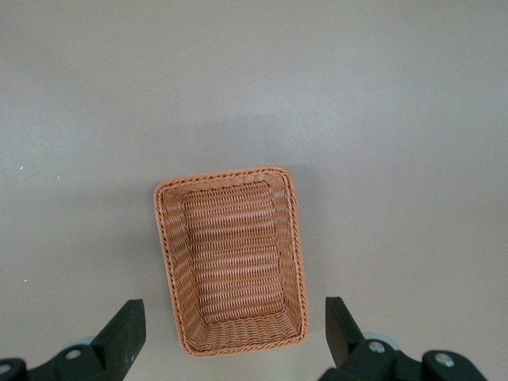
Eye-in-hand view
(1) Give the lateral move that would center the gripper on the basket seen at column 228, row 224. Give it in cm. Positive means right.
Solution: -3.8
(2) Please estimate how far the basket seen at column 228, row 224 lies ahead of the gripper tips along its pointing axis. Give it in cm.
Solution: 42.3
